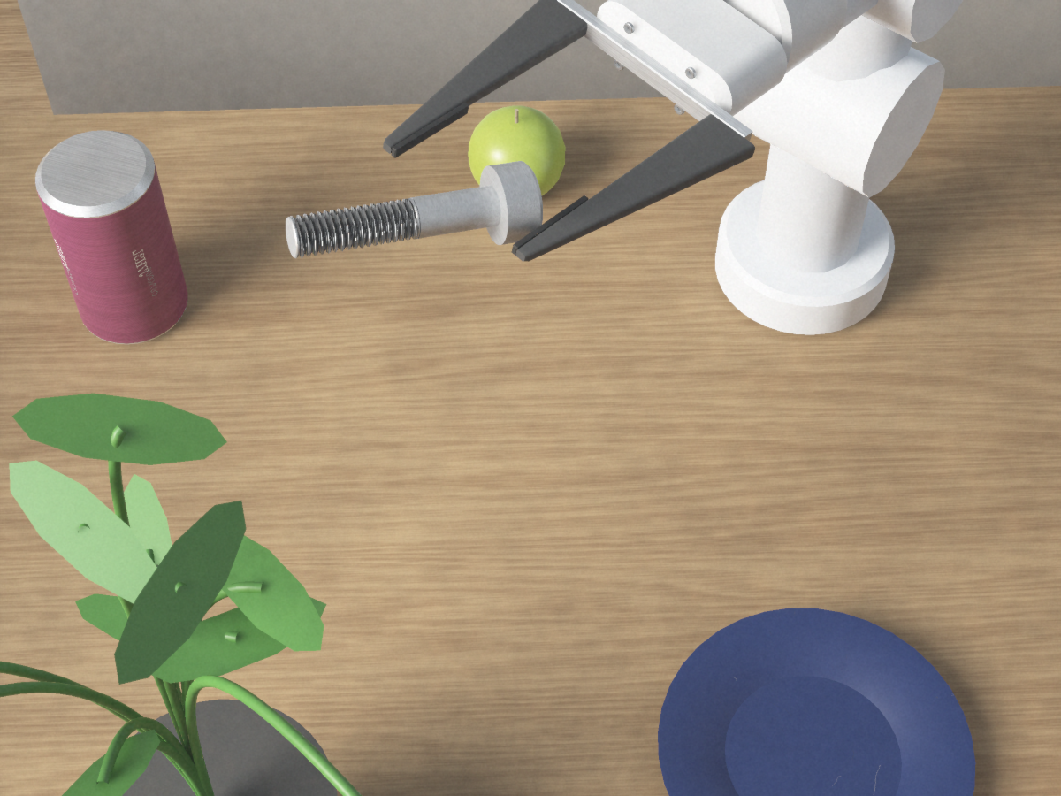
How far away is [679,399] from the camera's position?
1.001 m

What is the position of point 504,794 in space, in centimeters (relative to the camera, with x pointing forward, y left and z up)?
(85.7, 1.3, -20.0)

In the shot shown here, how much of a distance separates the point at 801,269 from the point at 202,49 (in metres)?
0.606

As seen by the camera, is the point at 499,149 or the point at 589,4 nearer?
the point at 499,149

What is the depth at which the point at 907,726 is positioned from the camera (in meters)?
0.871

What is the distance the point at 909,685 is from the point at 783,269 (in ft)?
0.876

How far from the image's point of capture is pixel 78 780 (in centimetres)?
57.6

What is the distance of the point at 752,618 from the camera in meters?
0.899

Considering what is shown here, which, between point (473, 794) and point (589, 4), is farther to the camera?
point (589, 4)

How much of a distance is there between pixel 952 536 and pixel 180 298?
0.474 m

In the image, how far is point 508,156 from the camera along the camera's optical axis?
3.440 ft

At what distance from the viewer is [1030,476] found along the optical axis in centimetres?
96.9

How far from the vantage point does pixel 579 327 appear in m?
1.032

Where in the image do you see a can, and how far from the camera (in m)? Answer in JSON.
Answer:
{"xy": [113, 235], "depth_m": 0.943}

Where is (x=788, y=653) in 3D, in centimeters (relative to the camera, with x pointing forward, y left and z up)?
(89.3, -13.6, -13.4)

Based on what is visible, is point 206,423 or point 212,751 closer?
point 206,423

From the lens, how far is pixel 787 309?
1.008 metres
